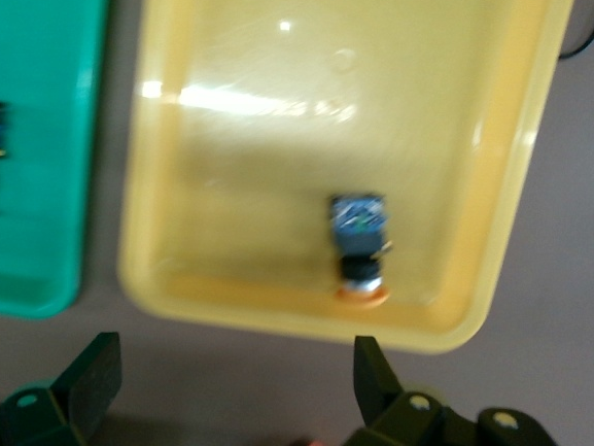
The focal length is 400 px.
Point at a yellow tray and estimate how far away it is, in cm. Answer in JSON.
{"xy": [304, 77], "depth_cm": 28.2}
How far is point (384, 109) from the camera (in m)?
0.287
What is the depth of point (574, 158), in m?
0.295
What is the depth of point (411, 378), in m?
0.325
